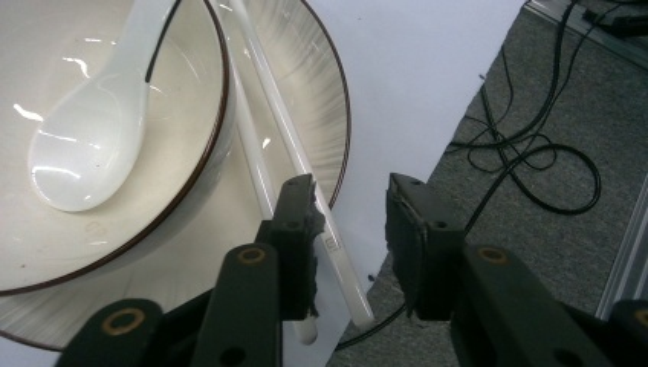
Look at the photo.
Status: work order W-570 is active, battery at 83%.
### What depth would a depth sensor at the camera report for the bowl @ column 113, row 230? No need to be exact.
Maybe 0.13 metres.

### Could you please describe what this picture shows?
A dark gripper is positioned near a pair of white chopsticks resting on a cream plate, beside a bowl holding a white spoon, with black cables lying on a grey carpet to the right.

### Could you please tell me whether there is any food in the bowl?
No, there is no food in the bowl.

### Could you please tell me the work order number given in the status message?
The work order number is W-570.

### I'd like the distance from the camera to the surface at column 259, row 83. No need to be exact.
I'd estimate 0.16 metres.

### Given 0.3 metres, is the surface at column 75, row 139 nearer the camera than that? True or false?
True.

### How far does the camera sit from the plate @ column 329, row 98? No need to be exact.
About 0.15 metres from the camera.

